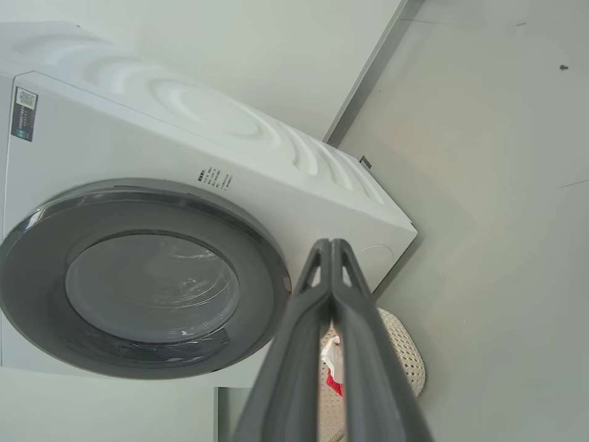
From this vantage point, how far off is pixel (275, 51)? 76.9 cm.
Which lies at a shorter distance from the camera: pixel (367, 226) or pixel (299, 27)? Pixel (367, 226).
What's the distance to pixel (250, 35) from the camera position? 74.0 cm.
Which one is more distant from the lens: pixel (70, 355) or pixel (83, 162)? Pixel (70, 355).
